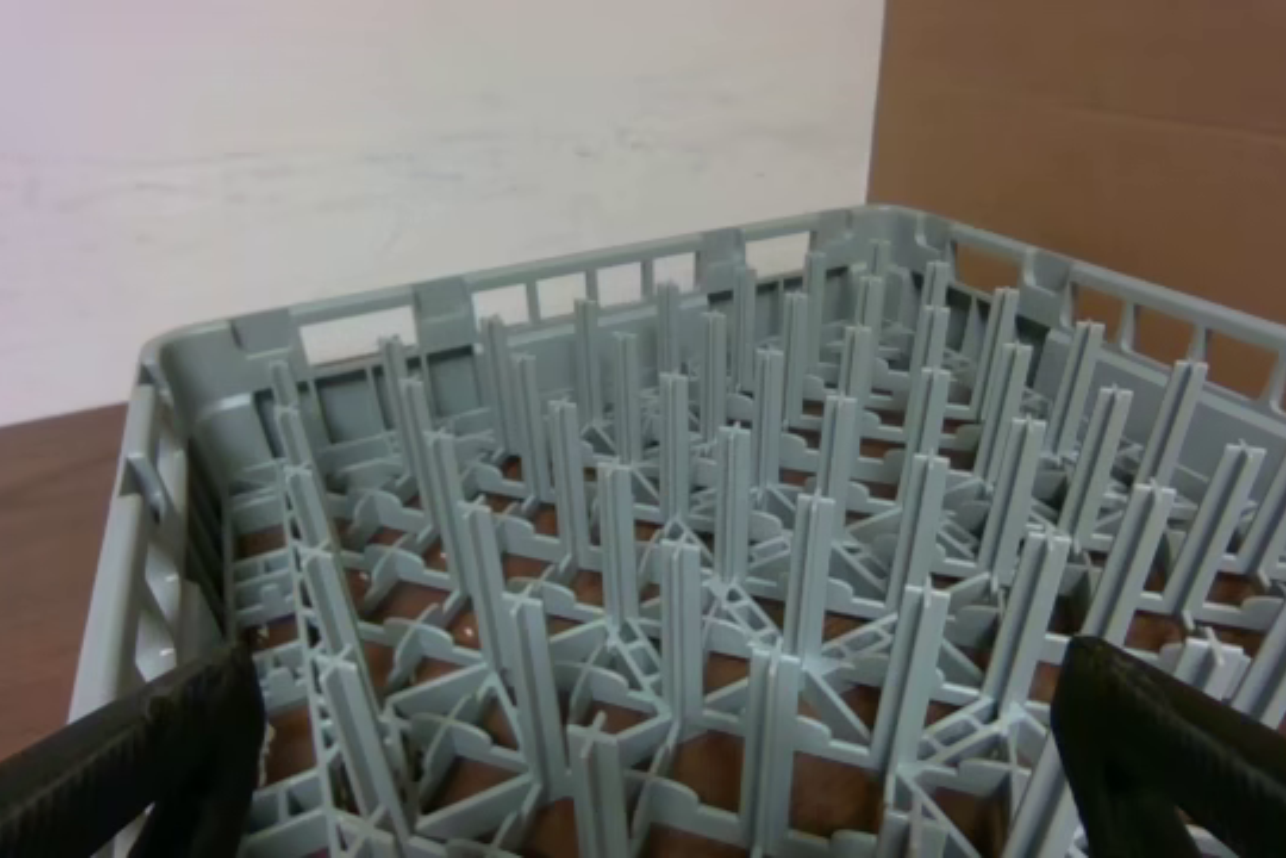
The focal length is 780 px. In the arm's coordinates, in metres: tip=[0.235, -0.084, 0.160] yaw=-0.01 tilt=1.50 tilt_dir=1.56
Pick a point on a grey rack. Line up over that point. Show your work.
Grey rack: pixel (841, 444)
Where the gripper would land: below the image
Offset right in the image ~ 0.076 m
Offset up in the image ~ 0.237 m
Image right, in the arm's axes = (cos(yaw), sin(yaw)) = (cos(-0.01), sin(-0.01)) = (1.000, -0.010)
Image up, in the arm's axes = (-sin(yaw), cos(yaw)) = (0.010, 1.000)
Move = offset right * image right + offset up * image up = 0.076 * (1.000, -0.010) + 0.237 * (0.010, 1.000) = (0.078, 0.236) m
Goal = tip + move = (0.235, -0.084) + (0.078, 0.236) = (0.313, 0.152) m
Length of the move = sqrt(0.078**2 + 0.236**2) = 0.249 m
Lined up to begin with (within 0.02 m)? 0.249 >= 0.02, so no
